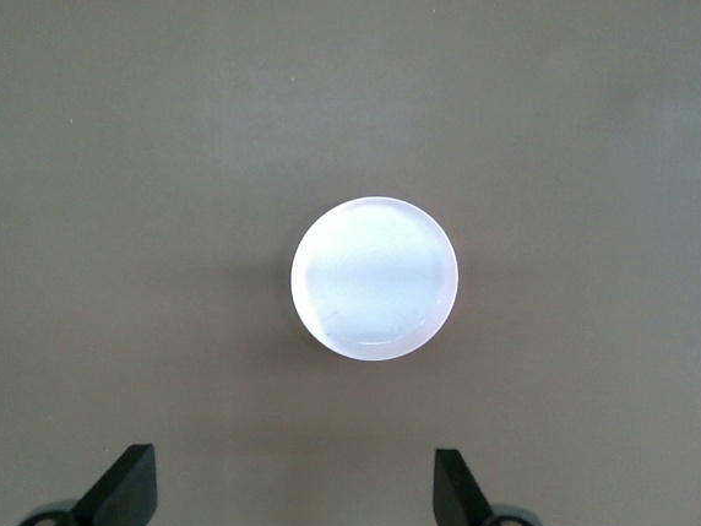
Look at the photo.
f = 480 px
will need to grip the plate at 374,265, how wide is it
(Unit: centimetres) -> ~18.6 centimetres.
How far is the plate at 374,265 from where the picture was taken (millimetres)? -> ~539 millimetres.
